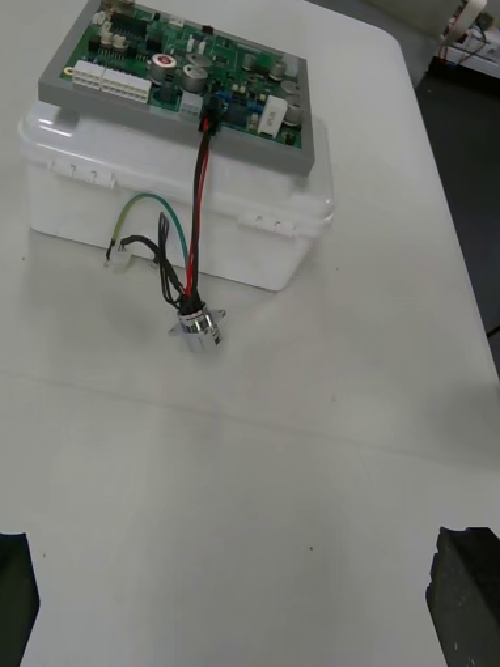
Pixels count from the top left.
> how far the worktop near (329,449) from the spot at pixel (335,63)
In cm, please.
approx. 70.0 cm
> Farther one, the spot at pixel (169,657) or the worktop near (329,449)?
the worktop near (329,449)
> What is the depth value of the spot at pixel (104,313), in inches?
approx. 16.4 in
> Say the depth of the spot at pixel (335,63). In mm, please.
approx. 842 mm
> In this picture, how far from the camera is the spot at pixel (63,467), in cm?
approx. 34.0 cm
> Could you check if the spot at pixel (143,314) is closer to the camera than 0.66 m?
yes
